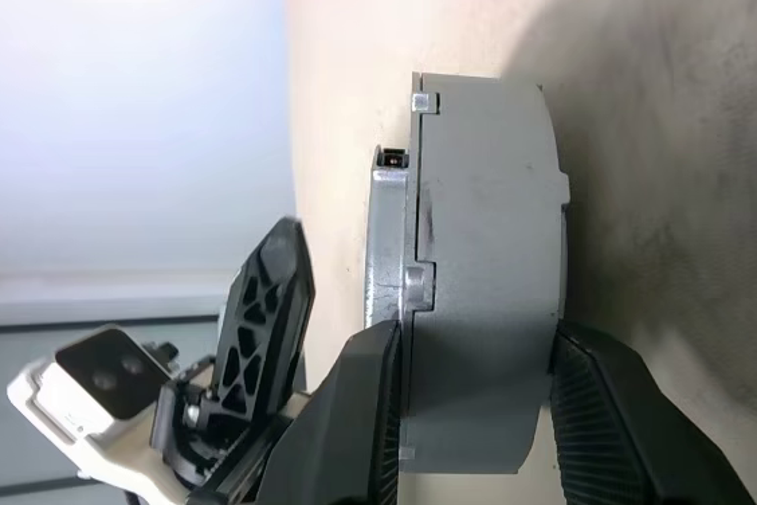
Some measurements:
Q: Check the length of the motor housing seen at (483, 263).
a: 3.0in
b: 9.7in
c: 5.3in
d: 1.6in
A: a
